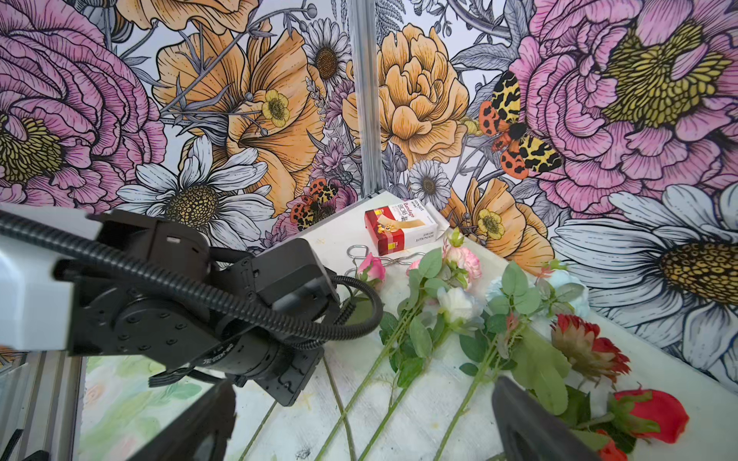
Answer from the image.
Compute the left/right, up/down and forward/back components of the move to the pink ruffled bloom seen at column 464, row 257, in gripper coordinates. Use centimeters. 16.6 cm right, 12.6 cm down, 30.9 cm forward
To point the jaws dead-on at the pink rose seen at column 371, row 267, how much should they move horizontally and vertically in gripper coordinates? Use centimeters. 1.4 cm right, 15.4 cm down
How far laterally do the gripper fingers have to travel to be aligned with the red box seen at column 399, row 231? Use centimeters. 7.2 cm right
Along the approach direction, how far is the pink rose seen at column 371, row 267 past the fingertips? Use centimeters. 32.3 cm
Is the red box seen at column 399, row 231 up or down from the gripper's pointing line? down
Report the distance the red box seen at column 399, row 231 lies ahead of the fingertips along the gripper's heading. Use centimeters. 42.1 cm
